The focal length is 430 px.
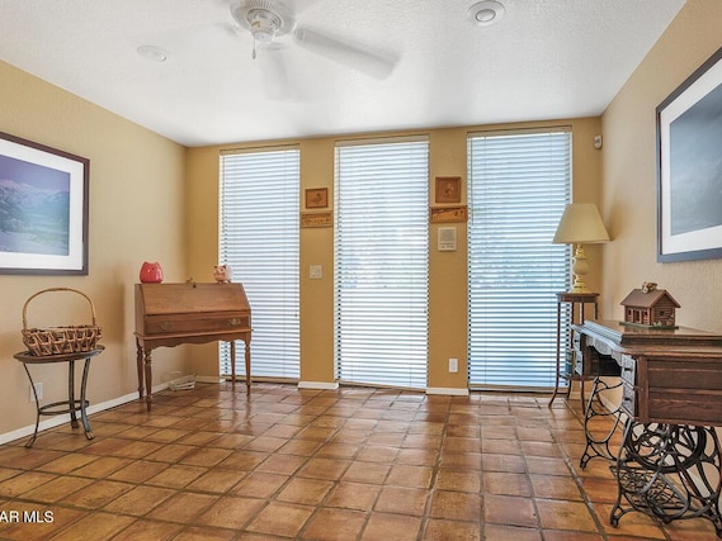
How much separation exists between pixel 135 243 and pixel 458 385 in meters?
3.25

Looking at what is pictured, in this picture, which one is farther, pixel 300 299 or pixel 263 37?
pixel 300 299

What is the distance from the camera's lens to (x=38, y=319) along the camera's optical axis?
10.1 ft

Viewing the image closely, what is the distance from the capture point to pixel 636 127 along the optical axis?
2.86 metres

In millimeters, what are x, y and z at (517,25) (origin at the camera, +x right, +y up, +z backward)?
(876, 1373, -2388)

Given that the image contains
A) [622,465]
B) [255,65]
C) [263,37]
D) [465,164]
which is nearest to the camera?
[622,465]

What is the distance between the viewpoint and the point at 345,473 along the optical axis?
94.4 inches

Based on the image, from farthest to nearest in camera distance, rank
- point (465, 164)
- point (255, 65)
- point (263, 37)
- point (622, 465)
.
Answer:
point (465, 164)
point (255, 65)
point (263, 37)
point (622, 465)

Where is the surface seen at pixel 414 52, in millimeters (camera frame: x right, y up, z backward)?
(332, 1353, -2652)

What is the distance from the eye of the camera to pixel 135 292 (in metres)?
3.79

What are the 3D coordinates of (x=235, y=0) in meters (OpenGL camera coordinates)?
(-0.63, 1.36, -2.18)

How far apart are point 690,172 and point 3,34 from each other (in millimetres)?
3826

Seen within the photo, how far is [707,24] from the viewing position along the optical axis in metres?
1.98

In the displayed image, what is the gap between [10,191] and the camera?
288 cm

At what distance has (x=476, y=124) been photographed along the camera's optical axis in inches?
154

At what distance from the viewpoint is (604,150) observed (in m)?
3.60

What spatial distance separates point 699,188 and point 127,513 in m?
3.11

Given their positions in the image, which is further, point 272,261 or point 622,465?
point 272,261

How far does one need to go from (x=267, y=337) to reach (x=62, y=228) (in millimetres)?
2032

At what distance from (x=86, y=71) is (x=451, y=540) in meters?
3.53

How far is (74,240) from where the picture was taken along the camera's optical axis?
334 centimetres

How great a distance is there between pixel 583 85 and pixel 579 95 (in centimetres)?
19

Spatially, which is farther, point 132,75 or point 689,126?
point 132,75
